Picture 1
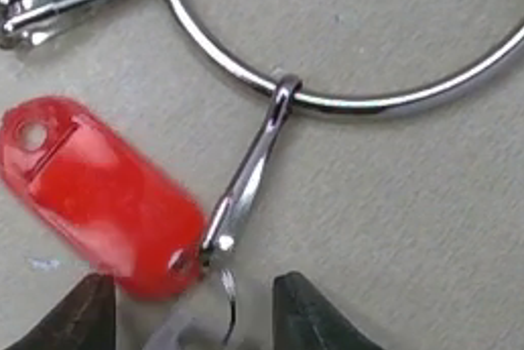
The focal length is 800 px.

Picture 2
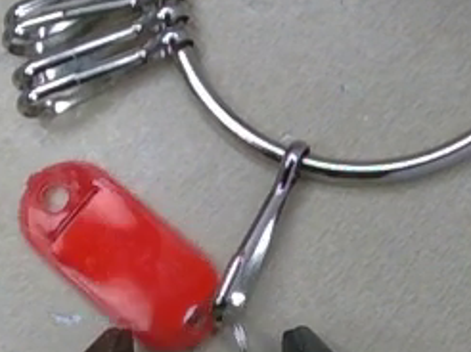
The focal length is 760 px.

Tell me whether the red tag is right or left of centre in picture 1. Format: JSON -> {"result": "left"}
